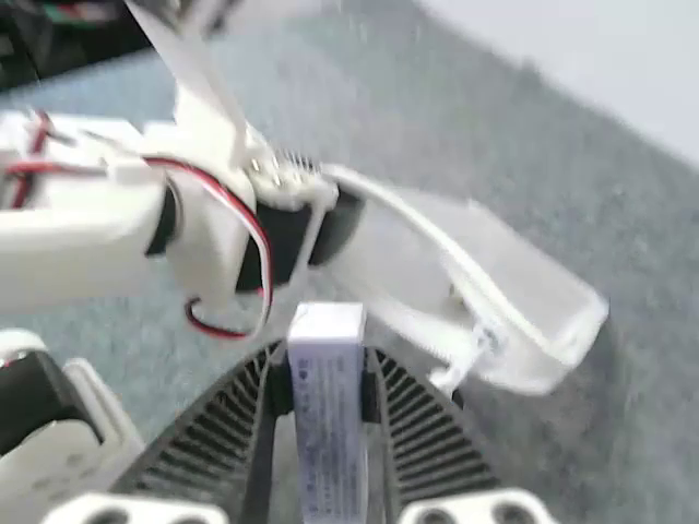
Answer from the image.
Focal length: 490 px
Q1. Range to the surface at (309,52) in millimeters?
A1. The camera is 559 millimeters from the surface at (309,52).

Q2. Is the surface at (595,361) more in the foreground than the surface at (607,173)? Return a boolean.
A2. true

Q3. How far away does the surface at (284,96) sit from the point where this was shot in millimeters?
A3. About 498 millimeters from the camera.

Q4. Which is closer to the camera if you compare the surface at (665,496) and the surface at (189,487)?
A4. Pretty sure it's the surface at (189,487).

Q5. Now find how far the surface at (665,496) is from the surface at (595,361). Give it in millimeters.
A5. Straight line: 80 millimeters.

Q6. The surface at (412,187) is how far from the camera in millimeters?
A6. Approximately 415 millimeters.

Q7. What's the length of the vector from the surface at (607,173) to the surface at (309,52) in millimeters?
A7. Best guess: 341 millimeters.

